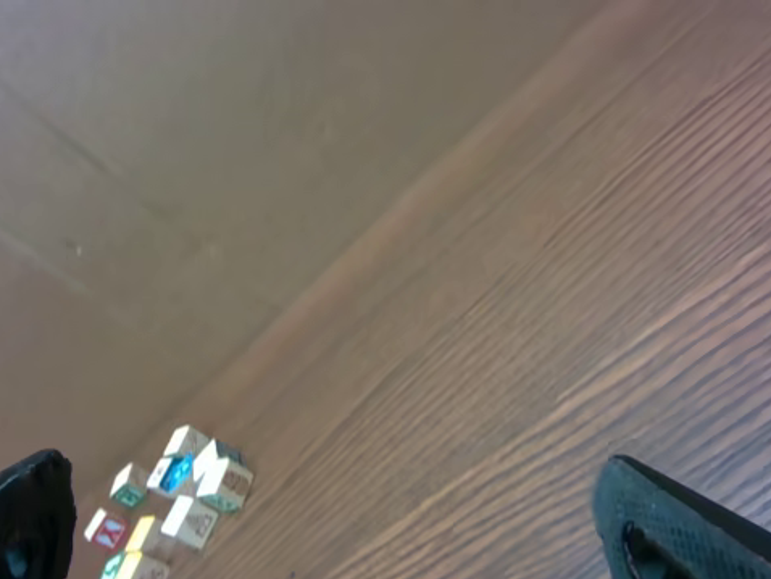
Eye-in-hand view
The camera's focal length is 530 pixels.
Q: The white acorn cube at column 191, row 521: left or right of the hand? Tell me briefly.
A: The white acorn cube at column 191, row 521? left.
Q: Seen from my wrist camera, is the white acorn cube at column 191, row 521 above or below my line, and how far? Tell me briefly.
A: That's 28.2 centimeters down, gripper frame.
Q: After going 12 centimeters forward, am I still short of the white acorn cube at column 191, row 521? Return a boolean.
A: true
